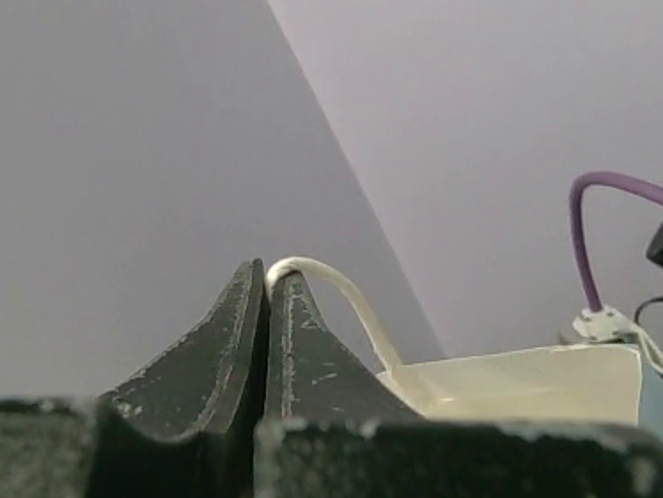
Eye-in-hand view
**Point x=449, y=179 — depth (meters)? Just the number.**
0.918

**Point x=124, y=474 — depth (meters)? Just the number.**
0.042

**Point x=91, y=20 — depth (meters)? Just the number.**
0.577

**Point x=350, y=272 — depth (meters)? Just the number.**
0.911

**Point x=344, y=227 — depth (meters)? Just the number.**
0.925

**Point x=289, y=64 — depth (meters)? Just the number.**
0.886

